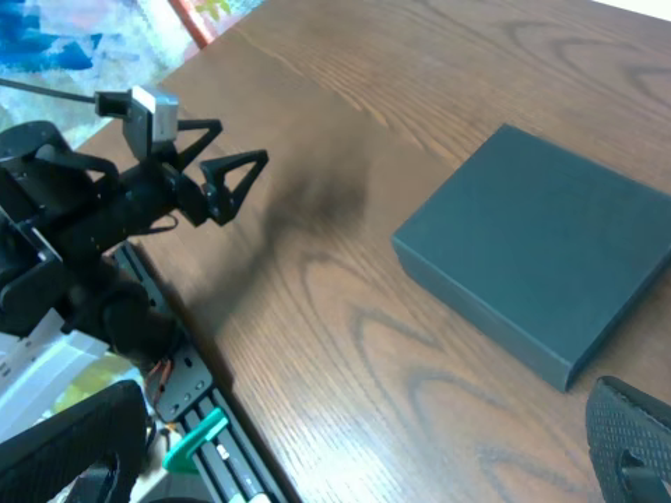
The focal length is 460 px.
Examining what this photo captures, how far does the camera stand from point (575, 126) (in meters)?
0.541

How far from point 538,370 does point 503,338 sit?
1.64 inches

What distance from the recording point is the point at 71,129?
92.8 centimetres

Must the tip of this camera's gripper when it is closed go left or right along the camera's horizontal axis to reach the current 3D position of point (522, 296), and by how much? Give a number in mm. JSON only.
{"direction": "right", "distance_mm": 154}

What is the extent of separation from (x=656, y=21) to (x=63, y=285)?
767 mm

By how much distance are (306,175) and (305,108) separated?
0.471 feet

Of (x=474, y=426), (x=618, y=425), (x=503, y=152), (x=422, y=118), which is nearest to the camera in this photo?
(x=618, y=425)

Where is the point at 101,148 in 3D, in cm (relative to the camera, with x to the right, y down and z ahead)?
(-44.7, -19.7, 88.8)

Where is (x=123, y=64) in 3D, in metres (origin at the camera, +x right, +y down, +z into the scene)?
(-0.420, -0.372, 0.918)

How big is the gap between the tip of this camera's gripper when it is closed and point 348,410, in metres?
0.396

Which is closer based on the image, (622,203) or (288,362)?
(622,203)

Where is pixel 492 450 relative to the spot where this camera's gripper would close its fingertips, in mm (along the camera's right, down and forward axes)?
(138, 147, 309)

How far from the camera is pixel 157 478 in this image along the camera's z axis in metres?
0.503

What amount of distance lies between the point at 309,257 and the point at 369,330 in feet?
0.435

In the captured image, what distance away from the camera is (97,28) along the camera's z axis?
33.78 inches

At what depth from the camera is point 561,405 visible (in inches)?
15.78

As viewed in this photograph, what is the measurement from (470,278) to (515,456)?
0.163 metres

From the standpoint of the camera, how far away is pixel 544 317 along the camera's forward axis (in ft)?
1.188

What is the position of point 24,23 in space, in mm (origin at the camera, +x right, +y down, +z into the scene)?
(-529, -390, 793)

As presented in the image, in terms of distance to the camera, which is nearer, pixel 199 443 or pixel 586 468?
pixel 586 468

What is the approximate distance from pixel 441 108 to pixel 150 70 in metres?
0.646

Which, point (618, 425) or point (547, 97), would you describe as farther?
point (547, 97)

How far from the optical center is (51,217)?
393 mm

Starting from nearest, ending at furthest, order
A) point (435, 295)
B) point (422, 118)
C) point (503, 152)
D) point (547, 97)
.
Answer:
point (503, 152) < point (435, 295) < point (547, 97) < point (422, 118)

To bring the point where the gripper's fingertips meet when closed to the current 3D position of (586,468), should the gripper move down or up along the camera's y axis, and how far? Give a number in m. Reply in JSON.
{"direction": "down", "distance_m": 0.150}

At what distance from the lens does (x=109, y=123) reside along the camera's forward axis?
3.025 ft

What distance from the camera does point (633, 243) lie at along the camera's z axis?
1.201 ft
